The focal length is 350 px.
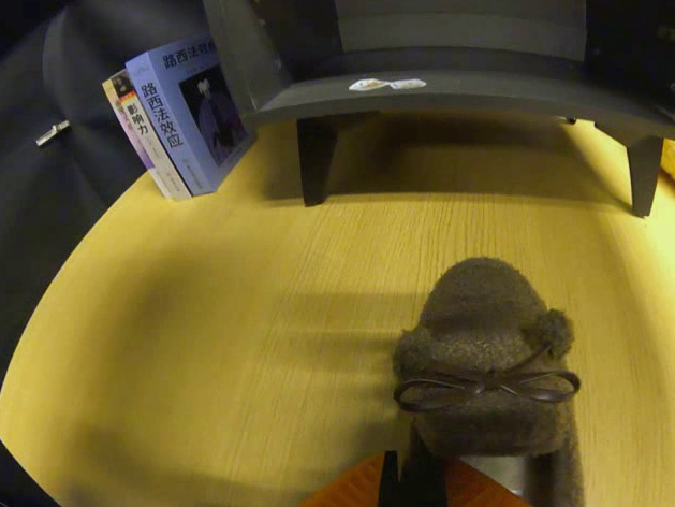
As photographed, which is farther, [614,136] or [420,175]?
[420,175]

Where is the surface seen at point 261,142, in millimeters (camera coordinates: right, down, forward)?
(-123, -199, 515)

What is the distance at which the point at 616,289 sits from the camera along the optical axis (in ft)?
0.653

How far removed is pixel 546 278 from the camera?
22.2 cm

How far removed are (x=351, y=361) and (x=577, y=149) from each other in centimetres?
38.1

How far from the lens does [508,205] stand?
286 millimetres

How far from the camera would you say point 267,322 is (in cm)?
25.5

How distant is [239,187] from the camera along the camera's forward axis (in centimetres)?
41.9

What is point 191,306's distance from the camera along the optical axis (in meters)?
0.290

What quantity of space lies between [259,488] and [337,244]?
0.219 meters

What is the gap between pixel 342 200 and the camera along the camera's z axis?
1.122ft

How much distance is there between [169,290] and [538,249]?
330 millimetres

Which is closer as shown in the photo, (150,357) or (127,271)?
(150,357)

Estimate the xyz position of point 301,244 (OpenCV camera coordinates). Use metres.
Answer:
(-0.032, -0.010, 0.309)

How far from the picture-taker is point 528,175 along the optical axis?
31.4cm

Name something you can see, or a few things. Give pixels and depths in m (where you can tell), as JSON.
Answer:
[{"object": "pale yellow wood-grain tabletop", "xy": [164, 346], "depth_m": 0.266}, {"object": "thin dark cord bow", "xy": [488, 367]}]

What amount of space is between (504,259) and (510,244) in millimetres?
19

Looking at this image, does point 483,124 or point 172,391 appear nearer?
point 172,391
